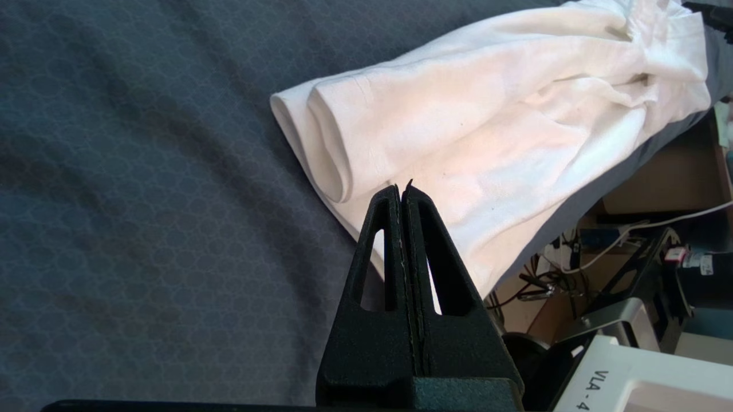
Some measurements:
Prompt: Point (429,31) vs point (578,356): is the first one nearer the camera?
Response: Yes.

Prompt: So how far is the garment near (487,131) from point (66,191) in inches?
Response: 9.1

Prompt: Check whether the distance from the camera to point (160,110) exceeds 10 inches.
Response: No.

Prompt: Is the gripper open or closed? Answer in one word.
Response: Closed

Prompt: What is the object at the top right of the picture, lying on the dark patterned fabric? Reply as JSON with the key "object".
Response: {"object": "white garment"}

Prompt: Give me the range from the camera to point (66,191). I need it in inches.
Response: 4.9

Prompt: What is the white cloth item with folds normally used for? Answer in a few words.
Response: Wearing as clothing

